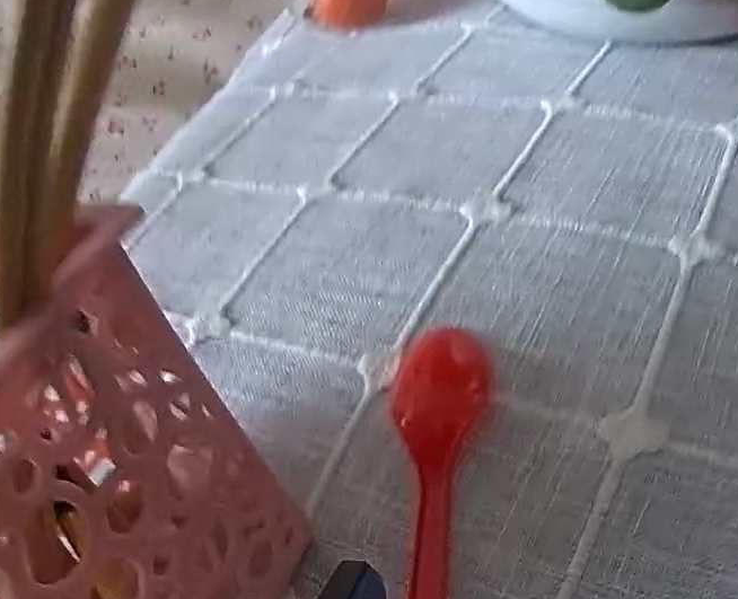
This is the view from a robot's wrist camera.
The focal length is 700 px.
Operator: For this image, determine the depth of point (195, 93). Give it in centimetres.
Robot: 57.4 cm
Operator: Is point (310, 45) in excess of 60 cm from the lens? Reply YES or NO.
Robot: NO
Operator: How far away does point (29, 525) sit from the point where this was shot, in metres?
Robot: 0.098 m
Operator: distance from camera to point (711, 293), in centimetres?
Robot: 18.0 cm
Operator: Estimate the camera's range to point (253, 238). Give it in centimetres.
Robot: 26.1 cm
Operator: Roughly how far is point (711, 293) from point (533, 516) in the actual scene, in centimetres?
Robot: 8.4 cm
